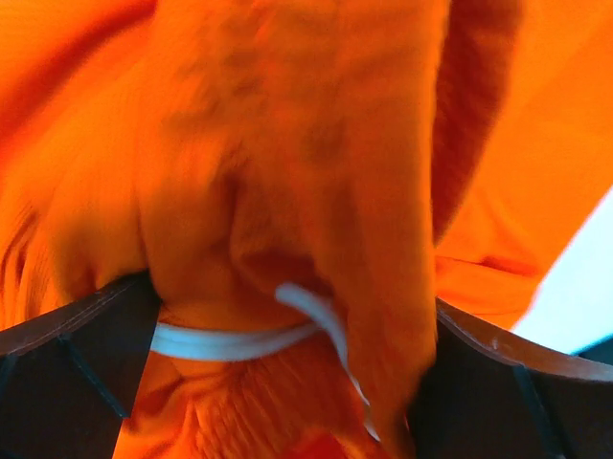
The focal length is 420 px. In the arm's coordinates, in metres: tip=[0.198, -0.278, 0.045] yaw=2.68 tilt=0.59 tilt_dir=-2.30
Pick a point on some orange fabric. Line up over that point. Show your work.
Orange fabric: at (596, 85)
Spot straight below the gripper: (268, 280)
Offset right in the image ≈ 0.141 m
Offset up in the image ≈ 0.068 m
Image right, in the arm's axes = (cos(yaw), sin(yaw)) = (cos(2.68), sin(2.68)) = (-0.895, 0.445)
Image up, in the arm's axes = (-sin(yaw), cos(yaw)) = (-0.445, -0.895)
Move = offset right * image right + offset up * image up = 0.141 * (-0.895, 0.445) + 0.068 * (-0.445, -0.895) = (-0.156, 0.002) m
New position = tip + move = (0.198, -0.278) + (-0.156, 0.002) = (0.042, -0.276) m
Length of the move = sqrt((-0.156)^2 + 0.002^2) = 0.156 m
Lined up before the move (within 0.02 m)? 0.156 >= 0.02, so no
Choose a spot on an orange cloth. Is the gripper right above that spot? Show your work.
Orange cloth: at (190, 139)
Spot straight below the gripper: (268, 280)
Offset right in the image ≈ -0.024 m
Offset up in the image ≈ 0.051 m
Image right, in the arm's axes = (cos(yaw), sin(yaw)) = (cos(2.68), sin(2.68)) = (-0.895, 0.445)
Image up, in the arm's axes = (-sin(yaw), cos(yaw)) = (-0.445, -0.895)
Move = offset right * image right + offset up * image up = -0.024 * (-0.895, 0.445) + 0.051 * (-0.445, -0.895) = (-0.001, -0.056) m
New position = tip + move = (0.198, -0.278) + (-0.001, -0.056) = (0.197, -0.334) m
Length of the move = sqrt((-0.001)^2 + (-0.056)^2) = 0.056 m
Lined up (within 0.02 m)? 0.056 >= 0.02, so no
